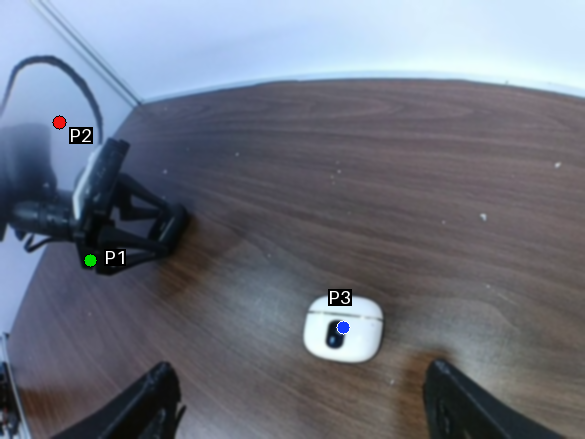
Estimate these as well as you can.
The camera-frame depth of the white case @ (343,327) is 189 mm.
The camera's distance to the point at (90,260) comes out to 279 mm.
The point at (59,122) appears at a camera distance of 575 mm.
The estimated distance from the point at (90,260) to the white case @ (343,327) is 267 mm.
